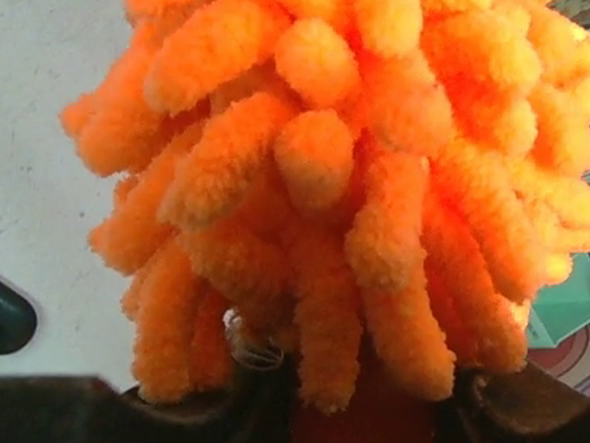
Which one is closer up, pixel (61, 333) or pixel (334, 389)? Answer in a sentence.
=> Of pixel (61, 333) and pixel (334, 389), the camera is closer to pixel (334, 389).
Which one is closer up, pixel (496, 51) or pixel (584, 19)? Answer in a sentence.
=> Of pixel (496, 51) and pixel (584, 19), the camera is closer to pixel (496, 51).
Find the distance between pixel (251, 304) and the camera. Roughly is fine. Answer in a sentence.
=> Pixel (251, 304) lies at roughly 9 cm from the camera.
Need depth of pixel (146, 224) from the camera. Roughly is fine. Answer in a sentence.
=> Pixel (146, 224) sits 9 cm from the camera.
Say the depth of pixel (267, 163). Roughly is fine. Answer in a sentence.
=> From where the picture was taken, pixel (267, 163) is about 8 cm away.
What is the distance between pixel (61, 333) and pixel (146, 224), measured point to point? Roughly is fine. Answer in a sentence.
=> Pixel (61, 333) and pixel (146, 224) sit about 26 cm from each other.
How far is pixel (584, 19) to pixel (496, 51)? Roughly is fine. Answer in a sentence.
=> The estimated distance from pixel (496, 51) to pixel (584, 19) is 52 cm.
